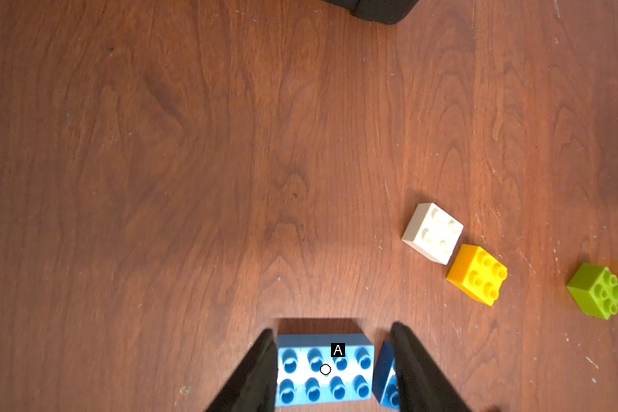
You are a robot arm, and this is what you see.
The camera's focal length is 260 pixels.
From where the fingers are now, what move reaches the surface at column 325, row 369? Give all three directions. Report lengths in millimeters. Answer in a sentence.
Travel 9 millimeters left, 79 millimeters down and 31 millimeters forward.
